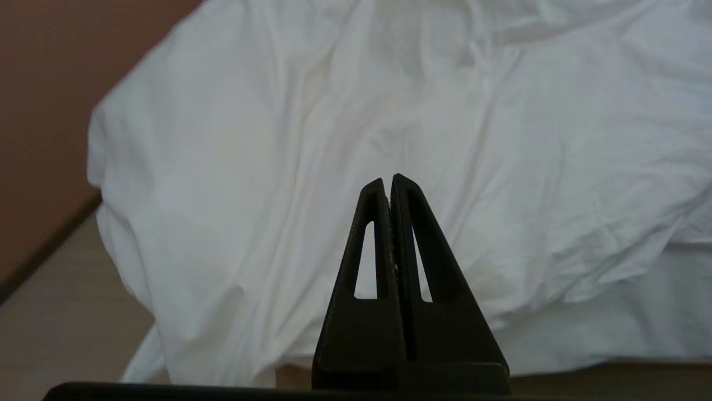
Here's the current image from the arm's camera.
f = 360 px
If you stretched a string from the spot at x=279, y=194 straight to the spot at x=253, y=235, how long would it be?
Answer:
44 mm
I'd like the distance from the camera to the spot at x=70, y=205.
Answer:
1185 mm
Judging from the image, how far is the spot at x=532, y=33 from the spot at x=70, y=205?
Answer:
1399 mm
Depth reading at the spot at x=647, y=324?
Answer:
433 mm
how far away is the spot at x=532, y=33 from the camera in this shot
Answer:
385 mm
